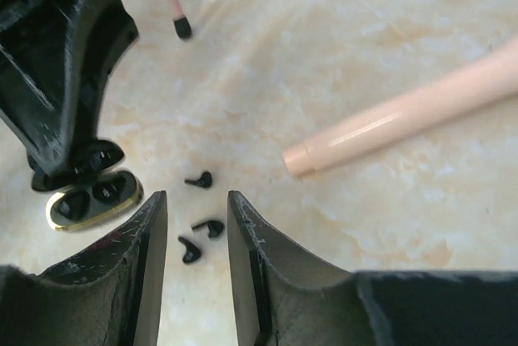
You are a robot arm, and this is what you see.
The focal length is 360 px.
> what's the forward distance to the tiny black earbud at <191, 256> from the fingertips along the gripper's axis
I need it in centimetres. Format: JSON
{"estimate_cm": 5.0}
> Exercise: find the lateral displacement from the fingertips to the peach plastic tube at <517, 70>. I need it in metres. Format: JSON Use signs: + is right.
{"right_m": 0.223}
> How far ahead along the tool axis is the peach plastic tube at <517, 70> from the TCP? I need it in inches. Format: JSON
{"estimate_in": 4.8}
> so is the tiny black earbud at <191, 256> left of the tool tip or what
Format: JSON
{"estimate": true}
